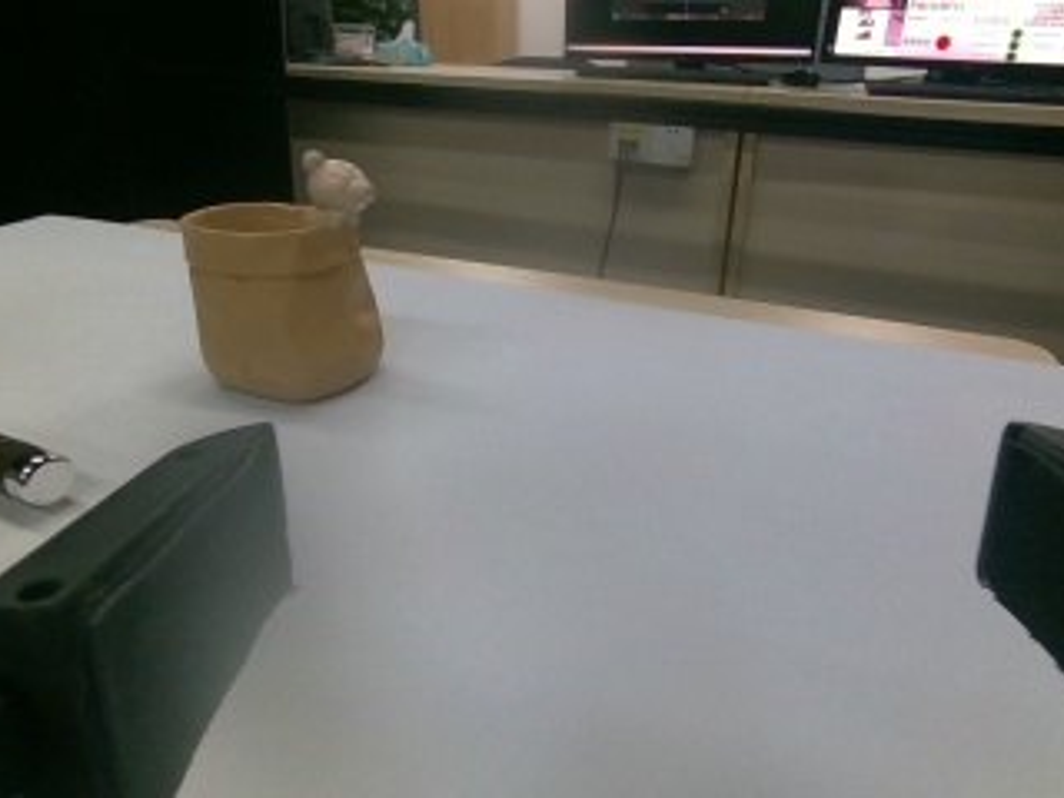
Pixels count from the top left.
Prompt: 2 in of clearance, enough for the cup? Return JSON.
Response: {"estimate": false}

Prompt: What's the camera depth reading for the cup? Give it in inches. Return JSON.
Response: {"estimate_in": 12.1}

